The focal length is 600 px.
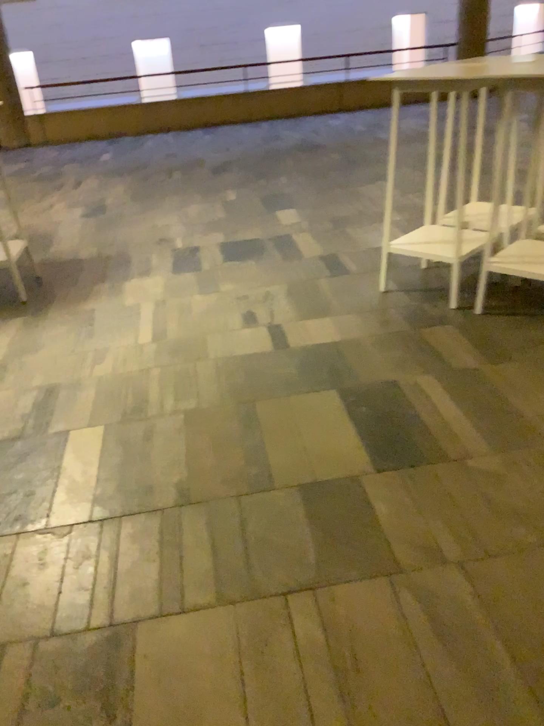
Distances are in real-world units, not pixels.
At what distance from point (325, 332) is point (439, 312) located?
2.14 feet

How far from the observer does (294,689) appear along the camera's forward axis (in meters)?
1.50

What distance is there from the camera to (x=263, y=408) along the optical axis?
2615mm

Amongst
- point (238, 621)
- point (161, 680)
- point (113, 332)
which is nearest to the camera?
point (161, 680)

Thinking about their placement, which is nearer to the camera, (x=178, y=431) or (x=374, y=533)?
(x=374, y=533)

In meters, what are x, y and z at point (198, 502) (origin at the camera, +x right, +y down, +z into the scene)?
(-0.26, 0.52, 2.13)

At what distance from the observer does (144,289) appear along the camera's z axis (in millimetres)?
3979

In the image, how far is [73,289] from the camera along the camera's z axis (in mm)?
4102

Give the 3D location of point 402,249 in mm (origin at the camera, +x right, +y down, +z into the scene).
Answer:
(755, -605, 3463)

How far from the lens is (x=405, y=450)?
7.50 ft

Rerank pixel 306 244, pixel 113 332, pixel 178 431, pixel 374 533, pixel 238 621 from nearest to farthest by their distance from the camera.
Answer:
pixel 238 621, pixel 374 533, pixel 178 431, pixel 113 332, pixel 306 244

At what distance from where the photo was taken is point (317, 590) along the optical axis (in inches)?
69.1

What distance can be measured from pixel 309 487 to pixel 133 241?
10.8ft

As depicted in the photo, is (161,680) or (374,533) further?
(374,533)

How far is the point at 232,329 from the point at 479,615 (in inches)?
81.3

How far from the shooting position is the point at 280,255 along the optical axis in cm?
434

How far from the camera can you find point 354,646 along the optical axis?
158cm

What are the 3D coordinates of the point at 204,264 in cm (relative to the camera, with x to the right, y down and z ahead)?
(-48, -65, 431)

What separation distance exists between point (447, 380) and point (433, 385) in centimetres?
8

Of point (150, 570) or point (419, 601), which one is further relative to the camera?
point (150, 570)

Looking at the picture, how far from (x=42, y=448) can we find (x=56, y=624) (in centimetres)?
93

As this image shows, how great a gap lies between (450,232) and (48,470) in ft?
8.49

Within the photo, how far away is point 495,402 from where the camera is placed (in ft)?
8.21
